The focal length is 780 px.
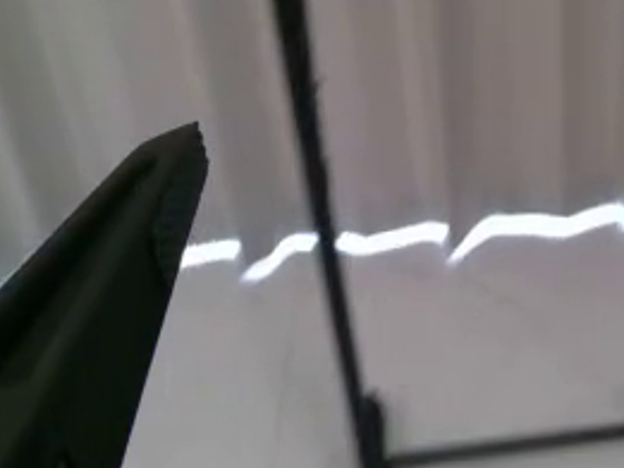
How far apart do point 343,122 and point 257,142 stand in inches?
6.69

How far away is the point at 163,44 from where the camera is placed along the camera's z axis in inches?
55.90

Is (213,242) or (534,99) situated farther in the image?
(213,242)

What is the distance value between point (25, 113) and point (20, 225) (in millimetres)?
237

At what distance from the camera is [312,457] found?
1.152 metres

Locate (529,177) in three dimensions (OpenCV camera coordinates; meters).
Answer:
(0.449, -0.113, 1.524)

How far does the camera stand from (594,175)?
1510 millimetres

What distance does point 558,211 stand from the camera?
60.84 inches

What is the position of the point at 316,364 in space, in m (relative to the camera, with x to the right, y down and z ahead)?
(0.018, 0.216, 1.331)

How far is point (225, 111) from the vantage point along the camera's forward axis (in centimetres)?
147.5

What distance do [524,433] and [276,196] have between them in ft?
2.319

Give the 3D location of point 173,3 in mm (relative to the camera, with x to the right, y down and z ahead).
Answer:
(-232, -403, 1370)

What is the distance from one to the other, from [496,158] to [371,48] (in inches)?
13.34

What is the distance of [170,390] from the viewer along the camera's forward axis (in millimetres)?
1339

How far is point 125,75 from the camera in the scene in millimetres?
1478

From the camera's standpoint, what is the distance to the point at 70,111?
5.083 ft

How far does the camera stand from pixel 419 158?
151.1 cm

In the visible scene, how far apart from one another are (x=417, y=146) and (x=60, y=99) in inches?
26.81

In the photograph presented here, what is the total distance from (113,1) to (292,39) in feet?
2.732

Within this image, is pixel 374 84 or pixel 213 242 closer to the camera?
pixel 374 84
